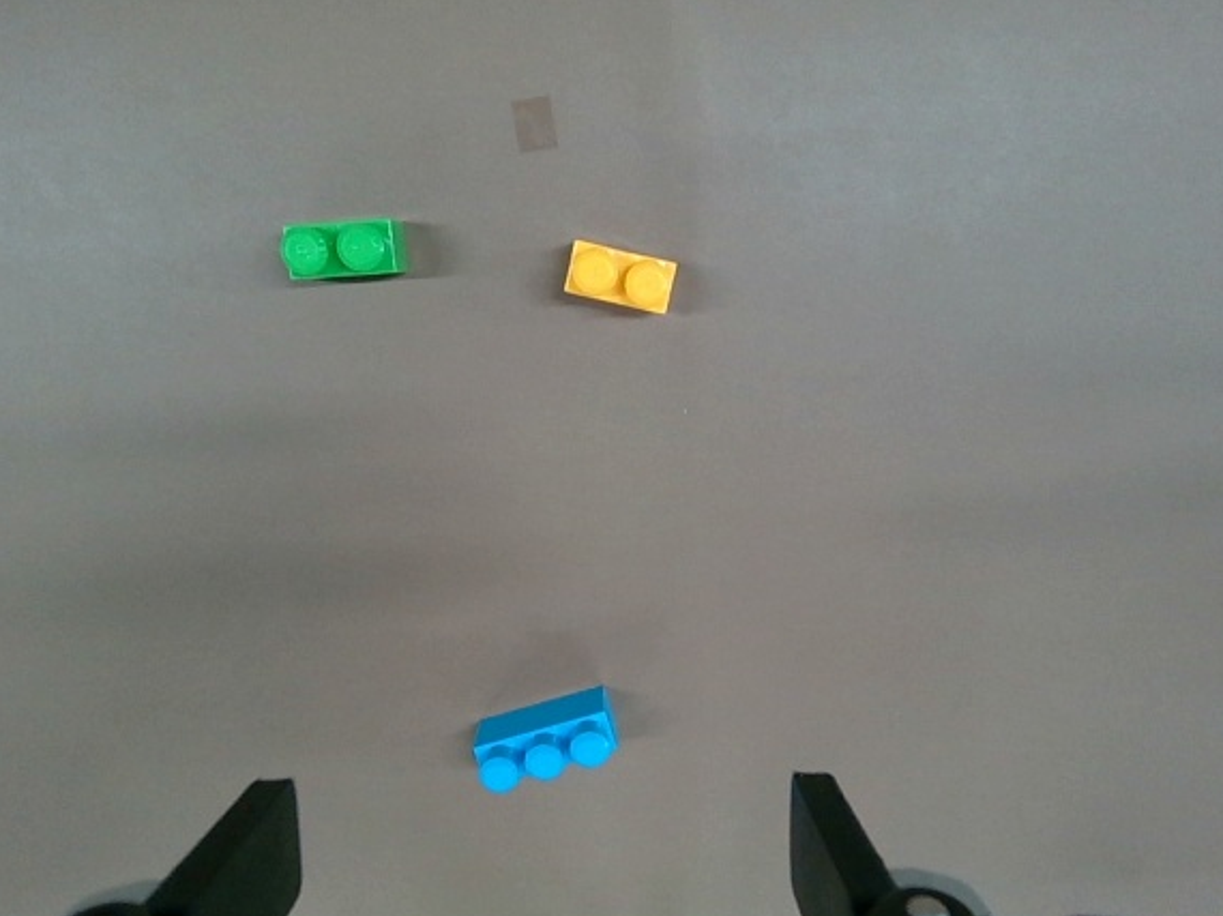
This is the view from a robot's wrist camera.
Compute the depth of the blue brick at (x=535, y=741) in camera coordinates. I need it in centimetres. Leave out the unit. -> 56.4
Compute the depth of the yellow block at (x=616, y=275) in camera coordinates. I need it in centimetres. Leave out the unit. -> 49.1
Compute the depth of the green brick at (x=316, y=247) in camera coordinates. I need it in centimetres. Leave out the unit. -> 46.7
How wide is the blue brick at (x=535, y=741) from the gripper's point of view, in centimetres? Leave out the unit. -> 5.3
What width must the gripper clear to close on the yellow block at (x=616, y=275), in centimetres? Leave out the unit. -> 3.2
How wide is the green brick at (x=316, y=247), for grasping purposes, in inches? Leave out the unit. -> 1.2
